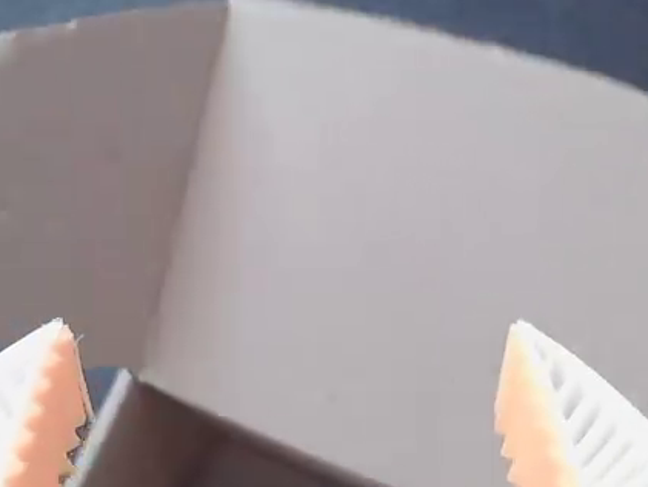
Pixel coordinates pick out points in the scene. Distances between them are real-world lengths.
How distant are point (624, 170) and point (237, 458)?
8.46 inches

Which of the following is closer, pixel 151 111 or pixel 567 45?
pixel 151 111

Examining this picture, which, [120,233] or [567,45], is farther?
[567,45]

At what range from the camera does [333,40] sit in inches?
10.12

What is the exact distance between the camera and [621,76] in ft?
1.291

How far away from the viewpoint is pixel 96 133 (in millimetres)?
237

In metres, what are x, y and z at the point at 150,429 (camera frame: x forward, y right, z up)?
(0.297, -0.062, -0.068)

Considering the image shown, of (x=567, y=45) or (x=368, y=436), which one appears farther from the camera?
(x=567, y=45)

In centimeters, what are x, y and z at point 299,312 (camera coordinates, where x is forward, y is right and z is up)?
(26.8, -0.8, -2.2)

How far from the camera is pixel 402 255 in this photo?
25.3 cm

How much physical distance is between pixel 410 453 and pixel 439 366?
0.029m

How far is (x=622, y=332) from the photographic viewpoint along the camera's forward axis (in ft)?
0.746

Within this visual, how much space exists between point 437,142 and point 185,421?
0.156m

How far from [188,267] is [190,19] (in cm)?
8.2

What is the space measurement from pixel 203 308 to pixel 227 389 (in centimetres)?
2.8

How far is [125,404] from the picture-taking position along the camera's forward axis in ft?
0.894

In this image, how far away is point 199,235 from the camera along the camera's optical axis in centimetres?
27.9

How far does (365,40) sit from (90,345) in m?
0.127

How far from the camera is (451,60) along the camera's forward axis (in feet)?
0.792

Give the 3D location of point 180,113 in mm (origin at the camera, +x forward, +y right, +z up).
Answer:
(266, -46, 41)

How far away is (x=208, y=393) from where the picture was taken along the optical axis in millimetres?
278
